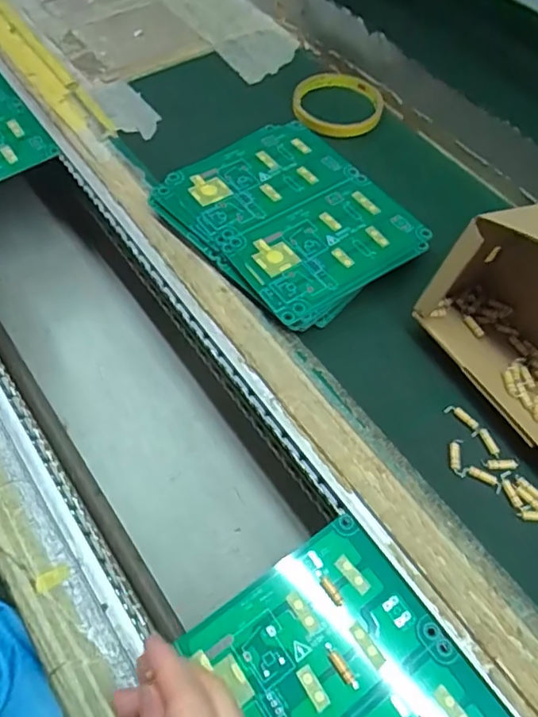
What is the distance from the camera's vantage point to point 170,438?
18.83 inches

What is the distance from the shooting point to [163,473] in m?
0.47

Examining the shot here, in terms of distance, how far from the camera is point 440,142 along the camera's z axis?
1.646ft

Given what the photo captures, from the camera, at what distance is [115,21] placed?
606 mm

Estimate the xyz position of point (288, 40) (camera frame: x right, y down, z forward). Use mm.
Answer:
(20, -331, 583)

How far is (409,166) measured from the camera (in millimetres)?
508

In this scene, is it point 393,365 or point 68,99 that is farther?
point 68,99

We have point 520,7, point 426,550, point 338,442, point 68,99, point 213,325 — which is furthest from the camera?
point 520,7

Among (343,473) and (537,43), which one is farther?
(537,43)

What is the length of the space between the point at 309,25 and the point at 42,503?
1.666ft

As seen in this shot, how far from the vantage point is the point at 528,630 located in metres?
0.30

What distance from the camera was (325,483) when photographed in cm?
35.7

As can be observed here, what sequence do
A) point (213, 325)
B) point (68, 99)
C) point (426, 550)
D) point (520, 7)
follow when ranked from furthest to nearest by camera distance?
point (520, 7), point (68, 99), point (213, 325), point (426, 550)

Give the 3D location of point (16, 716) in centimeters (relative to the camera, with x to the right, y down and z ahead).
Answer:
(-18.3, 26.0, 40.6)

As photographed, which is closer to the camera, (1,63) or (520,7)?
(1,63)

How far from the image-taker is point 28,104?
544 millimetres

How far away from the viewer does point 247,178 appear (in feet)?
1.48

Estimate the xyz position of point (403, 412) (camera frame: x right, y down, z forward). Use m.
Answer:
(0.090, 0.036, 0.375)

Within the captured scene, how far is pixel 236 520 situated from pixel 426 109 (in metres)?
0.39

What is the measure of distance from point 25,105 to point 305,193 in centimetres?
30.7

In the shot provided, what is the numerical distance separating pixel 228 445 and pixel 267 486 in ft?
0.16

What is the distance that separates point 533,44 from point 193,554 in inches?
90.83
